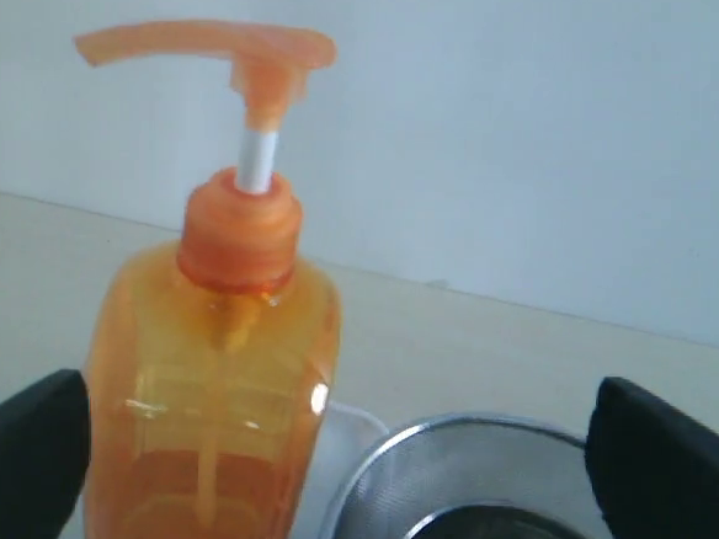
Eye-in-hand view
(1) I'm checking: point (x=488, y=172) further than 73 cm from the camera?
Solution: nope
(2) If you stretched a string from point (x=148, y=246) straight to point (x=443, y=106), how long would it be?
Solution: roughly 30.0 cm
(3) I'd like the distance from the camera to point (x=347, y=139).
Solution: roughly 54.4 cm
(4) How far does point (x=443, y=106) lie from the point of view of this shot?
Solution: roughly 52.0 cm
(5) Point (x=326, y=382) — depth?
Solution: roughly 45.6 cm
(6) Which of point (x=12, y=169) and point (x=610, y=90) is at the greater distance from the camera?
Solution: point (x=12, y=169)
